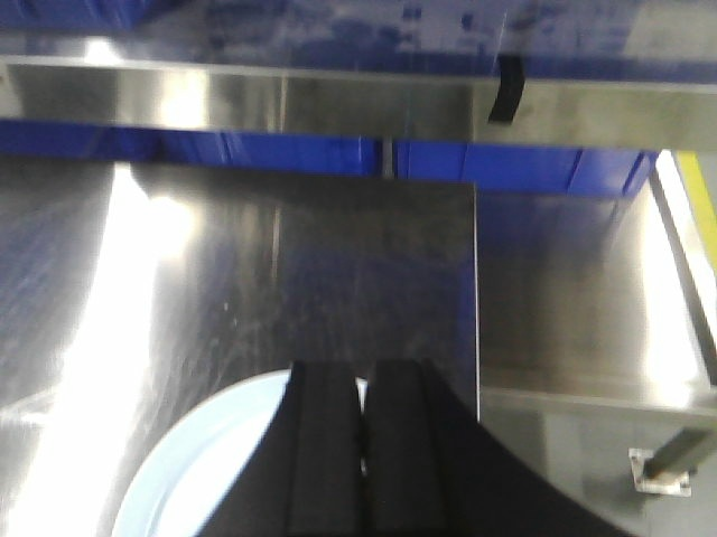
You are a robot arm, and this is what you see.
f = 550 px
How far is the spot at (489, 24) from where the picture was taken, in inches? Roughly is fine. About 19 inches
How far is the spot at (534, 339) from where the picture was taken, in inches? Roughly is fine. About 34 inches
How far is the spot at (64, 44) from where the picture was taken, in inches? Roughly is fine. About 18 inches
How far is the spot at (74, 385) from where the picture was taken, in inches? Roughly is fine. About 14 inches
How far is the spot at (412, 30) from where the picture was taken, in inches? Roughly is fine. About 18 inches
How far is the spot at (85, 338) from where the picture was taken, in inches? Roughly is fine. About 15 inches
